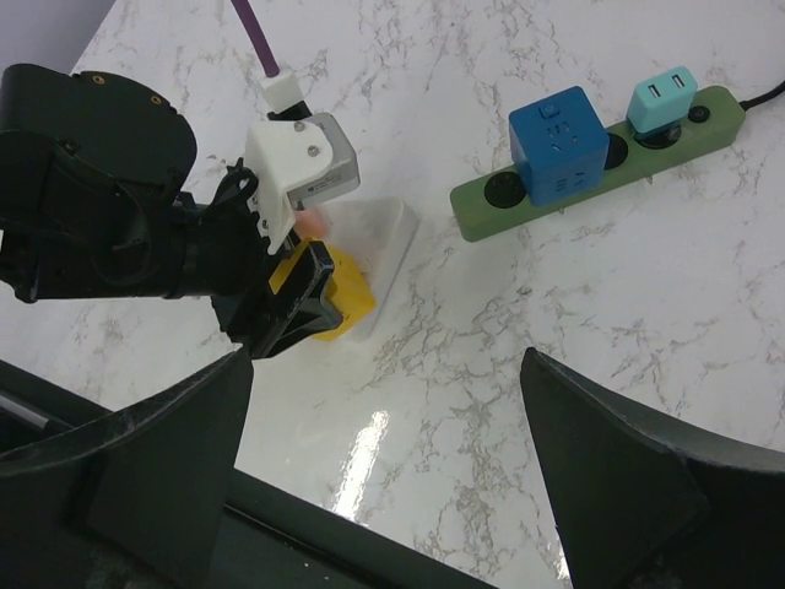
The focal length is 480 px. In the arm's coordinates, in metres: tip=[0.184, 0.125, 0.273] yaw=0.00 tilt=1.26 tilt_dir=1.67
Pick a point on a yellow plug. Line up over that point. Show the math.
Yellow plug: at (347, 295)
Going straight down, the gripper lands at: (480, 438)
Gap right in the image ≈ -0.085 m
Gap up in the image ≈ 0.102 m
Image right, in the arm's axes = (cos(yaw), sin(yaw)) = (cos(0.00), sin(0.00)) = (1.000, 0.000)
Image up, in the arm's axes = (-sin(yaw), cos(yaw)) = (0.000, 1.000)
Move = gap right · image right + gap up · image up = -0.085 · (1.000, 0.000) + 0.102 · (0.000, 1.000) = (-0.085, 0.102) m
Target = tip + move = (0.184, 0.125) + (-0.085, 0.102) = (0.099, 0.227) m
Length of the move = √((-0.085)² + 0.102²) = 0.133 m
Lined up before the move (within 0.02 m)? 0.133 ≥ 0.02, so no
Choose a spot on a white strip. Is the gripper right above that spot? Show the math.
White strip: at (386, 239)
Going straight down, the gripper lands at: (480, 438)
Gap right in the image ≈ -0.063 m
Gap up in the image ≈ 0.164 m
Image right, in the arm's axes = (cos(yaw), sin(yaw)) = (cos(0.00), sin(0.00)) = (1.000, 0.000)
Image up, in the arm's axes = (-sin(yaw), cos(yaw)) = (0.000, 1.000)
Move = gap right · image right + gap up · image up = -0.063 · (1.000, 0.000) + 0.164 · (0.000, 1.000) = (-0.063, 0.164) m
Target = tip + move = (0.184, 0.125) + (-0.063, 0.164) = (0.121, 0.289) m
Length of the move = √((-0.063)² + 0.164²) = 0.176 m
Lined up (within 0.02 m)? 0.176 ≥ 0.02, so no
